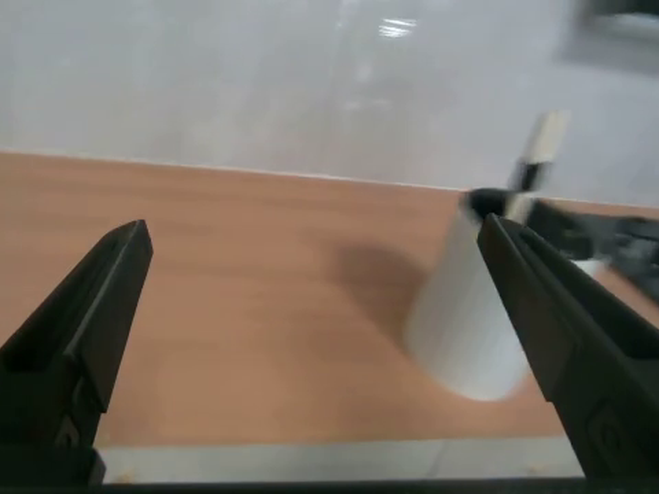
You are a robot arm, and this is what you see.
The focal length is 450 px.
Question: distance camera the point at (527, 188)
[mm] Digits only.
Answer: 437

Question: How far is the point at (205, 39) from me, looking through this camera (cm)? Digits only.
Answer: 73.2

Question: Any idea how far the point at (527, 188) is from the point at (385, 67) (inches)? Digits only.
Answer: 19.5

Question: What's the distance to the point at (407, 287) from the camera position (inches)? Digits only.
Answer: 27.0

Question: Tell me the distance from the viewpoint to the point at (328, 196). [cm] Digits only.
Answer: 87.7

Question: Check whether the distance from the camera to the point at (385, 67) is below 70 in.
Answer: Yes.

